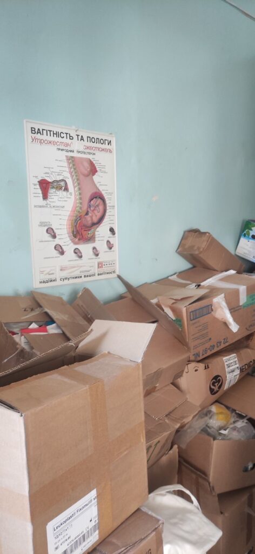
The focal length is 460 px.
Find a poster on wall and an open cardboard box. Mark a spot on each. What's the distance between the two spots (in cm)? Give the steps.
Poster on wall: at (71, 204), depth ≈ 224.8 cm
Open cardboard box: at (157, 350), depth ≈ 205.4 cm
Difference across the image ≈ 80.1 cm
Depth difference = 224.8 - 205.4 = 19.4 cm
Straight-line distance = √(difference across the image² + depth difference²) = √(80.1² + 19.4²) = 82.4 cm
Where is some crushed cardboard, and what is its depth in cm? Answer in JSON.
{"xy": [165, 420], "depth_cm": 194.1}
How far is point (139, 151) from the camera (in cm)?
253.7
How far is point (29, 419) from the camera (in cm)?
108.1
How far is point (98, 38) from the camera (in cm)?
225.5
